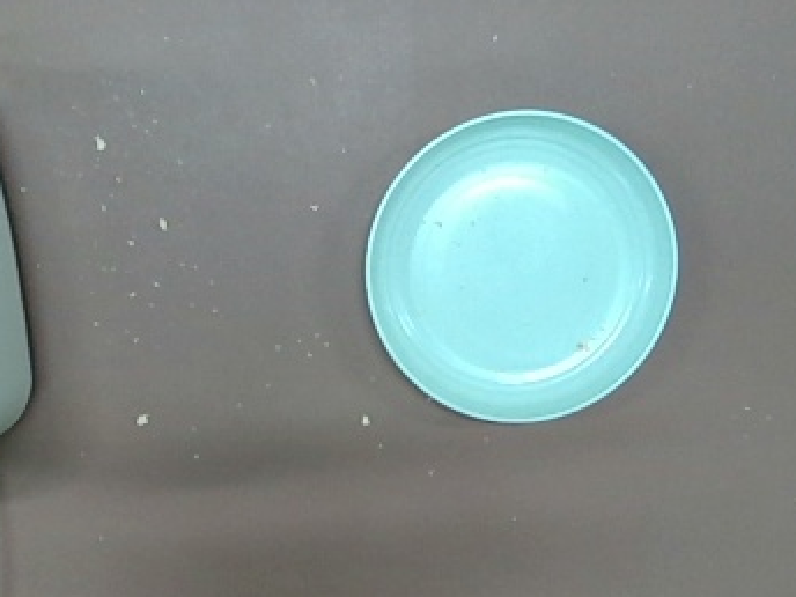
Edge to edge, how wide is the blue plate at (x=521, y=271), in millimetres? 198
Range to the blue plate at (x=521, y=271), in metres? 0.587
